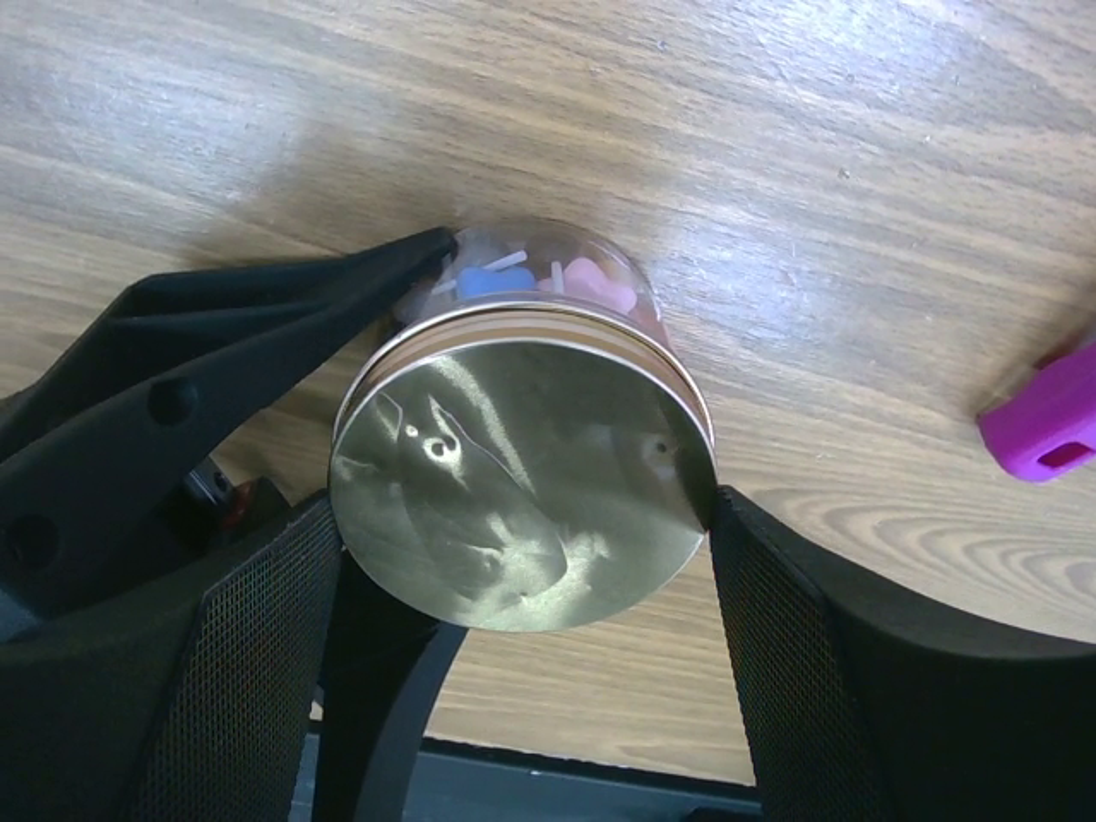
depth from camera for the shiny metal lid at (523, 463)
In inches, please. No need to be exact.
Roughly 5 in.

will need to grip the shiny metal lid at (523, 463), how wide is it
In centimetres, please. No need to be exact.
About 8 cm across.

